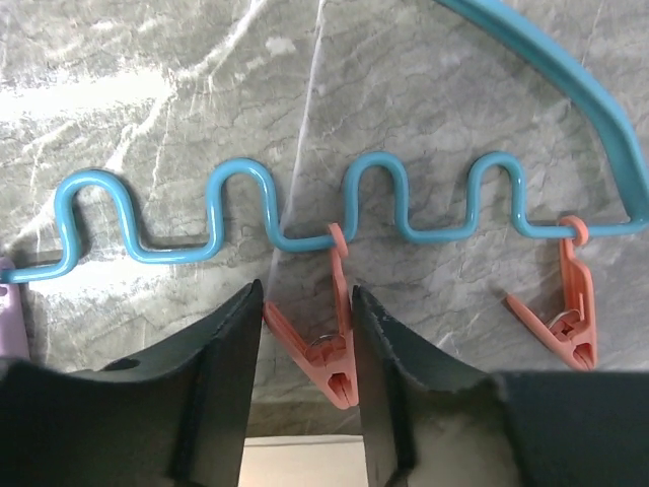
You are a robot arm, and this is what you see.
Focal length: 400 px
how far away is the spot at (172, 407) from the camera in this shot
6.0 cm

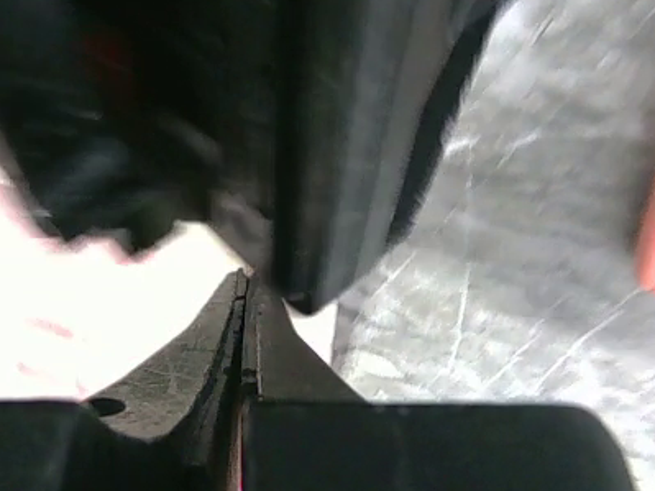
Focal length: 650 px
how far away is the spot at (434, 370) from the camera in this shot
19.7 cm

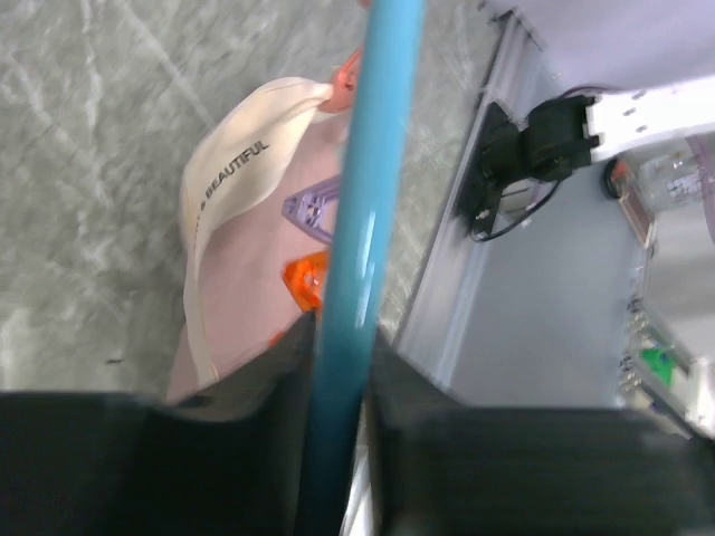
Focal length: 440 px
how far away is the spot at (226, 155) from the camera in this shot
24.7 cm

